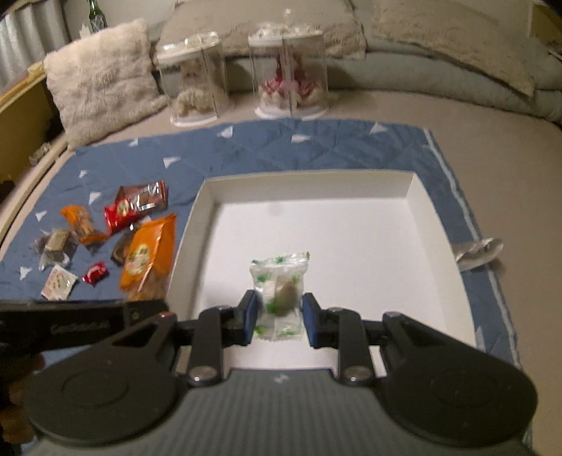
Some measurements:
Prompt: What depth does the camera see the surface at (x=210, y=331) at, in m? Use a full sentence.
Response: Along the camera's viewing axis, the surface at (x=210, y=331) is 0.080 m out.

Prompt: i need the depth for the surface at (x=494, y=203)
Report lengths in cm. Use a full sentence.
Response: Relative to the camera, the surface at (x=494, y=203) sits at a depth of 37.1 cm.

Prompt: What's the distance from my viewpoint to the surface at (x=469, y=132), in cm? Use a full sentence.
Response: From the viewpoint of this photo, the surface at (x=469, y=132) is 52.3 cm away.

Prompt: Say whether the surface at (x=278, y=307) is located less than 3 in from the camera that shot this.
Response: No.

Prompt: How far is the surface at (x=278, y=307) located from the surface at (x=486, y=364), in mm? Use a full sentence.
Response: A straight line from the surface at (x=278, y=307) to the surface at (x=486, y=364) would be 106 mm long.

